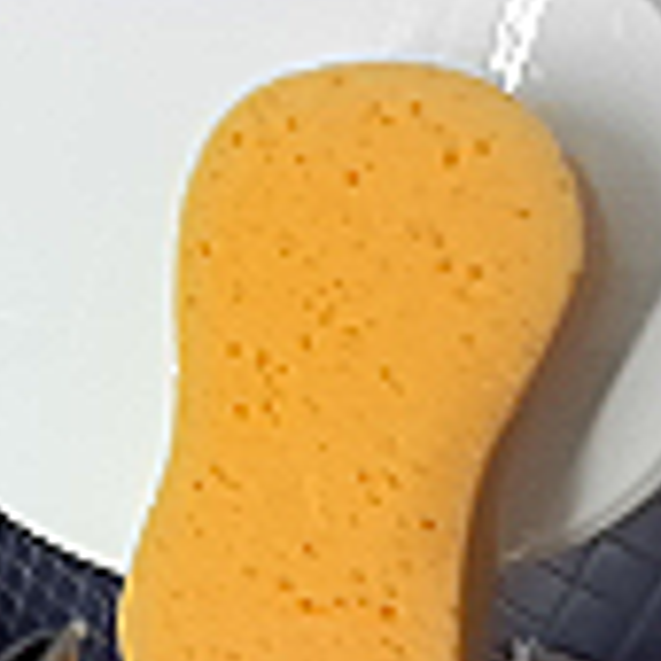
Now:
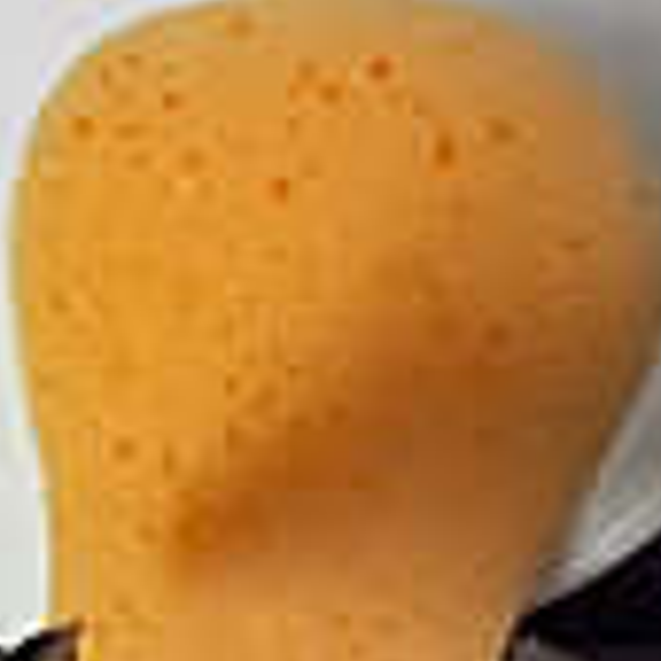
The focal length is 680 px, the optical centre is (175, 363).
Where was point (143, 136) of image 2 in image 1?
[272, 146]
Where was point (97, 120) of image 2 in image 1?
[245, 136]
